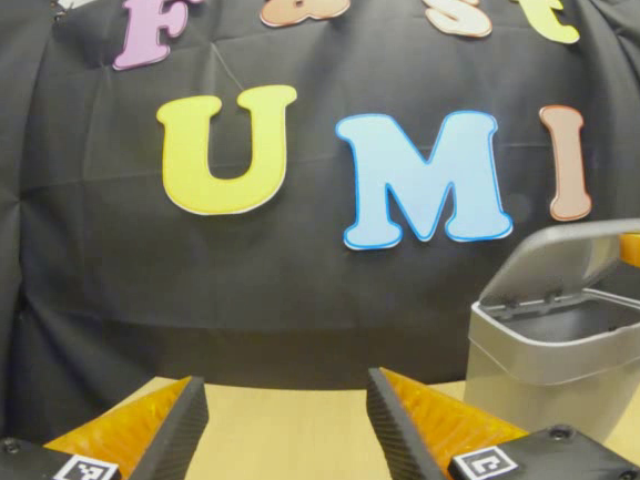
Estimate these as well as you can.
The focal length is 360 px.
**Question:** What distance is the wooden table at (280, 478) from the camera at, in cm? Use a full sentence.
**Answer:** Seen from the camera, the wooden table at (280, 478) lies at a depth of 44.2 centimeters.

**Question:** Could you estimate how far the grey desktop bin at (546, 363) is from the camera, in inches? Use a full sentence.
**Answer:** Measured from the camera, the grey desktop bin at (546, 363) is 11.0 inches away.

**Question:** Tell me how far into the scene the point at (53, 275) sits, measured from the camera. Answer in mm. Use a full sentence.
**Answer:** The estimated depth of the point at (53, 275) from the camera is 817 millimeters.

